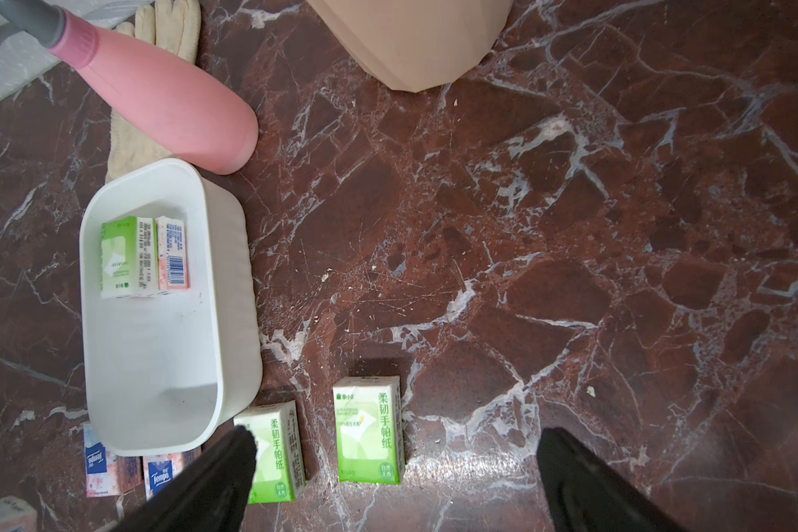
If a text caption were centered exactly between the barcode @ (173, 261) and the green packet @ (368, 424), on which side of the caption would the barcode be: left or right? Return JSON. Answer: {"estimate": "left"}
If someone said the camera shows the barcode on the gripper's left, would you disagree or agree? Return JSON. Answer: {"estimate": "agree"}
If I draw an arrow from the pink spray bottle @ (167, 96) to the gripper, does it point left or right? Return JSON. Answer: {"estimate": "right"}
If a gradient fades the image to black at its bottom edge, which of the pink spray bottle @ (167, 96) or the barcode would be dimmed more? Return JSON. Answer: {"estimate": "the barcode"}
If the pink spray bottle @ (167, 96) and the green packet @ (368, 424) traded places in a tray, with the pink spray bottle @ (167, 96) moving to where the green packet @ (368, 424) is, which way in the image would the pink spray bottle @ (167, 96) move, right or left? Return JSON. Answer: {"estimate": "right"}
